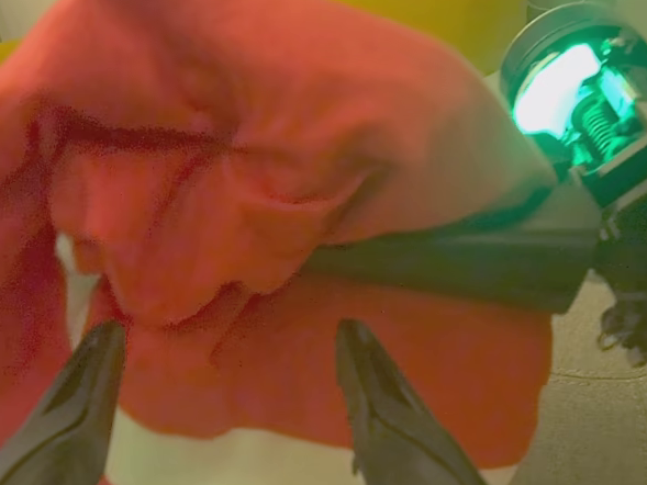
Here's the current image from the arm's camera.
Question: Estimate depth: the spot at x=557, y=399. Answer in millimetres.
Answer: I'd say 394mm.

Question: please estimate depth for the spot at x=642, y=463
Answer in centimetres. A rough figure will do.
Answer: About 39cm.

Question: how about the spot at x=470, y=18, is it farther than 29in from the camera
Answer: yes

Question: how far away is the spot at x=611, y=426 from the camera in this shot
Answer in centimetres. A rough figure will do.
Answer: Roughly 39cm.

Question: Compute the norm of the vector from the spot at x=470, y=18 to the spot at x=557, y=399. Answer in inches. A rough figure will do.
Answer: Estimated: 48in.

